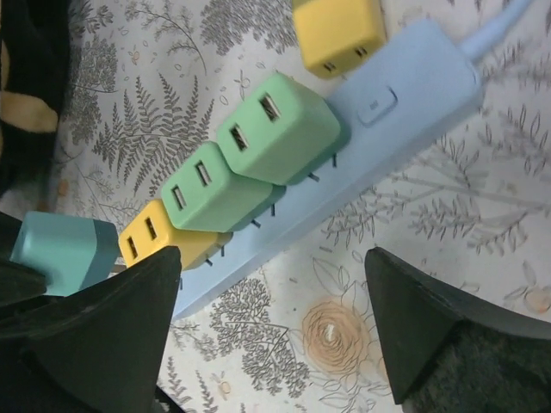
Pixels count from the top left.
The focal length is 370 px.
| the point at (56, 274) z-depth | 0.190 m |
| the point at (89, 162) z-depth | 0.353 m |
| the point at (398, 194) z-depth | 0.187 m |
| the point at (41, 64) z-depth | 0.355 m |
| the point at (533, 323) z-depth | 0.076 m |
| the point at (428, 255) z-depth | 0.178 m |
